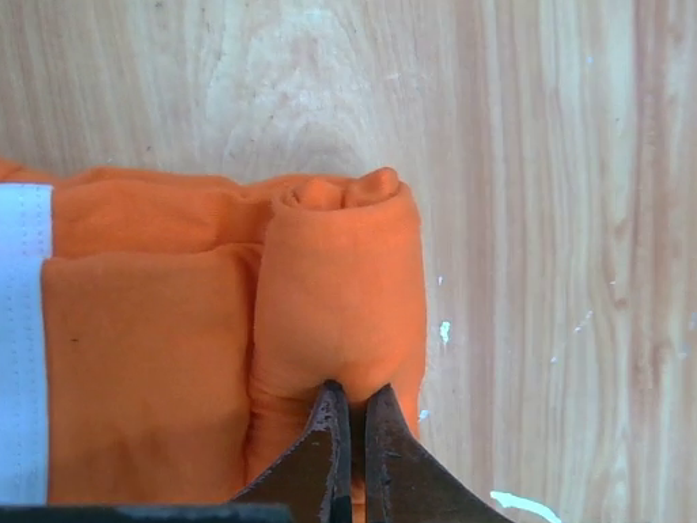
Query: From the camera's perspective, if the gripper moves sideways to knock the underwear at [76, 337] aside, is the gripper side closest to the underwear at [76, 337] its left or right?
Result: left
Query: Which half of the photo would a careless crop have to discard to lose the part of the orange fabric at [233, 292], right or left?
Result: left
